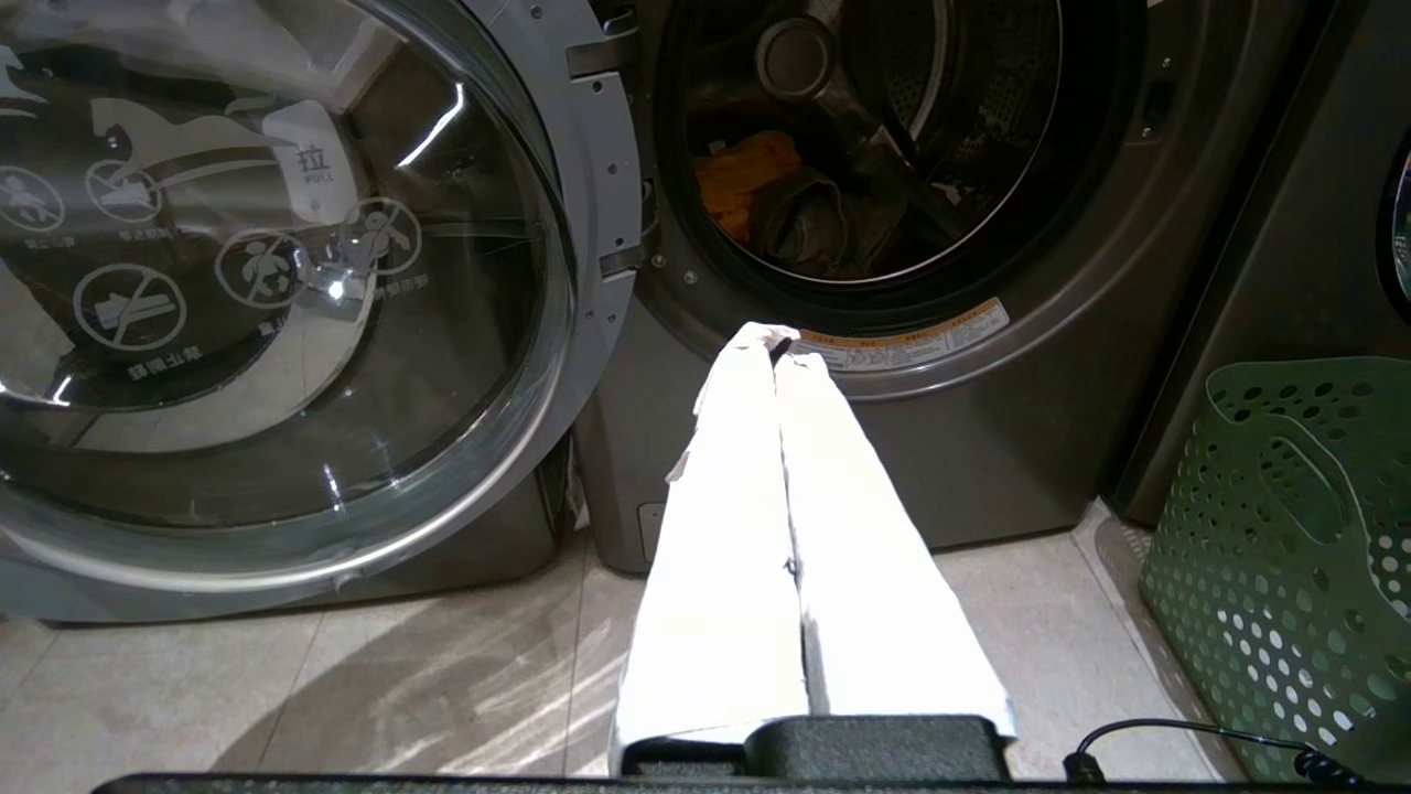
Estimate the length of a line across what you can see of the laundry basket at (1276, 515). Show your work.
Physical size ≈ 37.3 cm
Edge pixels: (1276, 363), (1276, 736)
Apparent size = 736 − 363 = 373 px
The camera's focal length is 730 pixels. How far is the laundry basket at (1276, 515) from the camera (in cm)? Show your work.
Depth = focal length × physical size ÷ apparent size = 730 × 37.3 ÷ 373 = 73.0 cm
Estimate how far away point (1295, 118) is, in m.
0.659
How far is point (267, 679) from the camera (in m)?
0.861
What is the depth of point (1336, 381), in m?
0.776
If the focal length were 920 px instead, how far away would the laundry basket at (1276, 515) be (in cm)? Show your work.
Depth = focal length × physical size ÷ apparent size = 920 × 37.3 ÷ 373 = 92.0 cm
